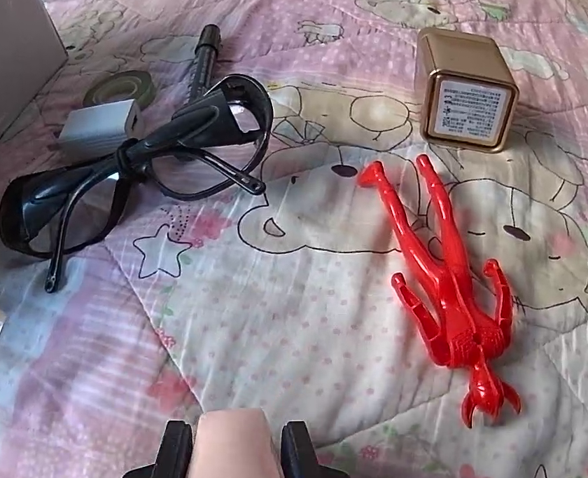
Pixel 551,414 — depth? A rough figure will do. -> The distance from the camera to pixel 551,414 is 137mm.
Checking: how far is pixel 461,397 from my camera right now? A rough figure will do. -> The photo places pixel 461,397 at a depth of 144mm.
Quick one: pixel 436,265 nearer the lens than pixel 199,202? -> yep
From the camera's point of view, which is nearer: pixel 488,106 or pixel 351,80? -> Looking at pixel 488,106 and pixel 351,80, what sits nearer the lens is pixel 488,106.
